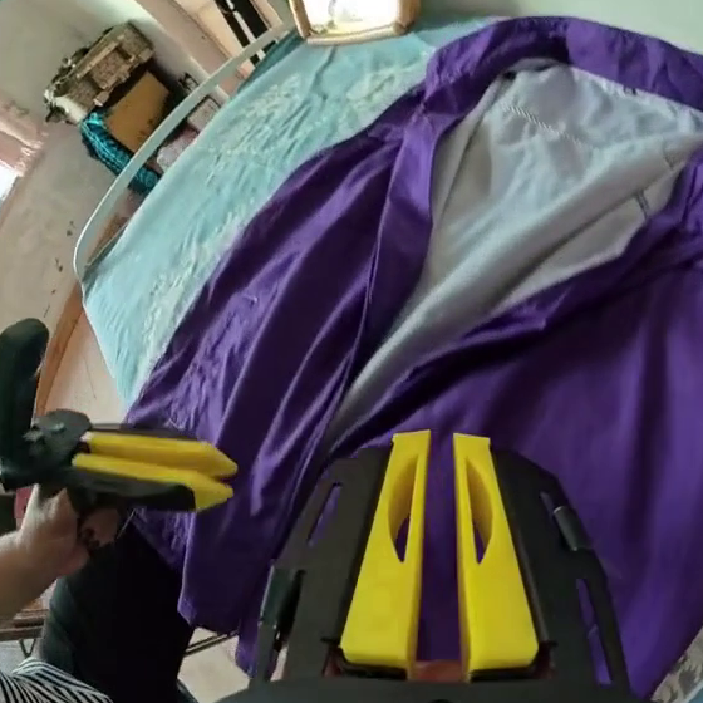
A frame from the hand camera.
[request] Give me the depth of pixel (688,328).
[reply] It's about 0.16 m away.
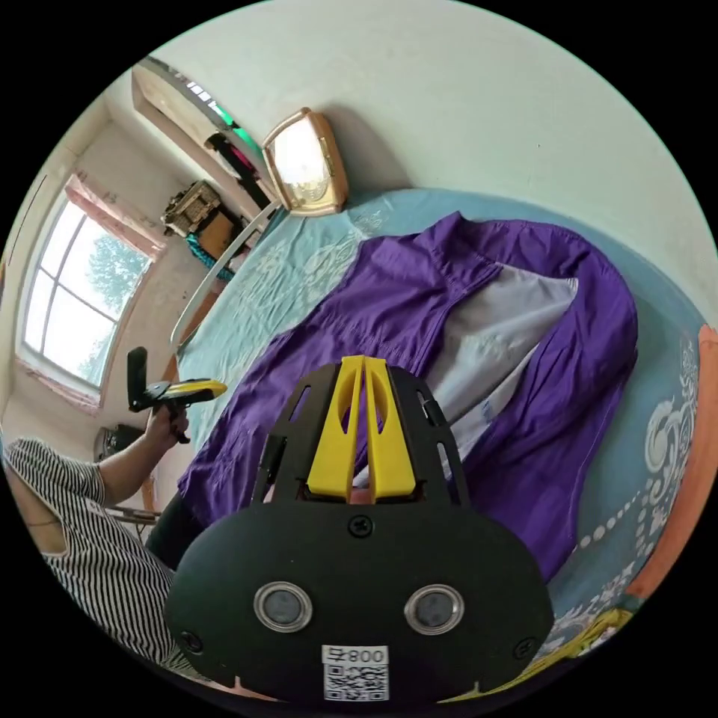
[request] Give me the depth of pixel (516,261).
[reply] It's about 0.20 m away.
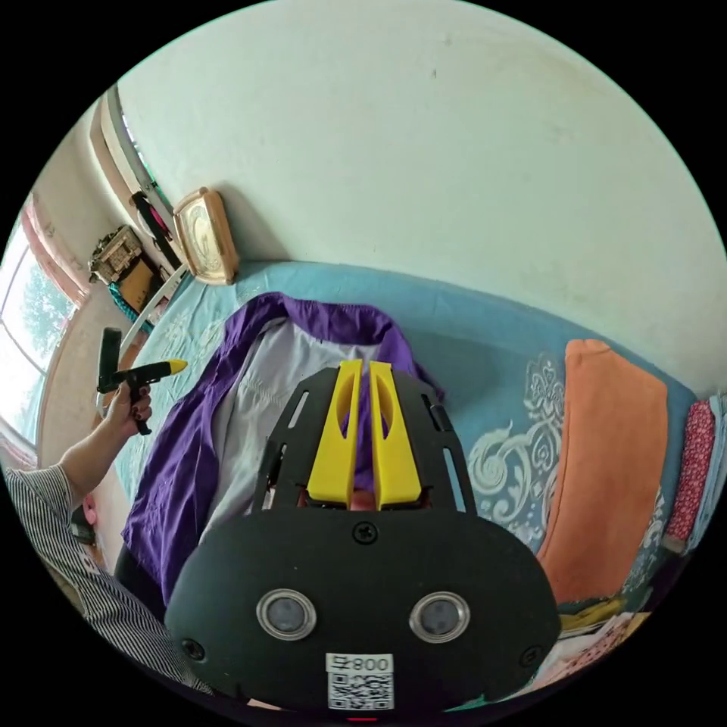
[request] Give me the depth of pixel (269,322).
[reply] It's about 0.38 m away.
